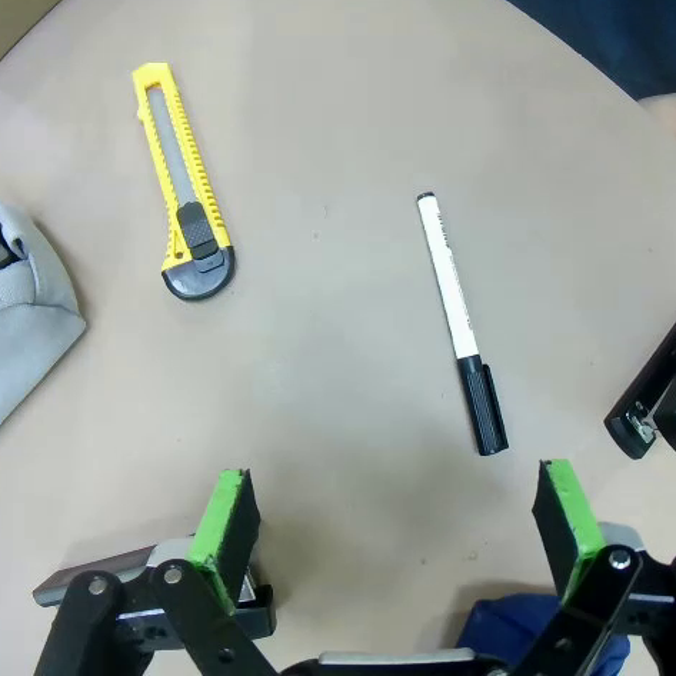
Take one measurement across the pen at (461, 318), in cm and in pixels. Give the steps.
True size ≈ 14.1 cm
Edge pixels: (430, 193), (495, 454)
Size in the image = √((495 - 430)² + (454 - 193)²) = 269 px
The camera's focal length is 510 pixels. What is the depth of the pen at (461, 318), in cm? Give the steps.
Distance from the camera = focal length × true size / size in the image = 510 × 14.1 / 269 = 26.7 cm
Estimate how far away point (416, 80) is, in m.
0.28
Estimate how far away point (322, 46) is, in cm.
27.4
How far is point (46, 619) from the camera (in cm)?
21.5
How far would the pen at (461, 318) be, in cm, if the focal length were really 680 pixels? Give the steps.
Distance from the camera = focal length × true size / size in the image = 680 × 14.1 / 269 = 35.6 cm
